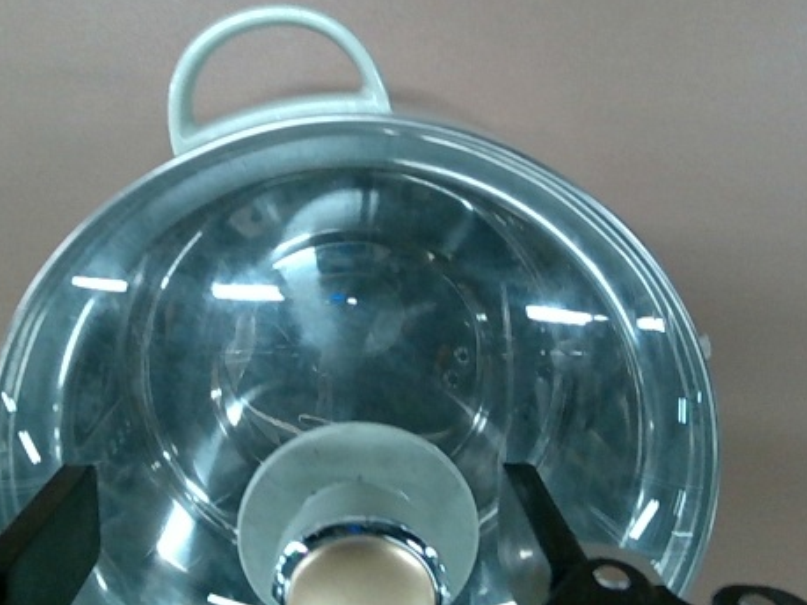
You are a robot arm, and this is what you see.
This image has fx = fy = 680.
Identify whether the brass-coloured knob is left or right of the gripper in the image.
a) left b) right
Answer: b
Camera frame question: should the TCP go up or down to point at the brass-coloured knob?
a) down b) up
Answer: a
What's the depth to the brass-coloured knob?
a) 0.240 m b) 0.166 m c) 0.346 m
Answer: b
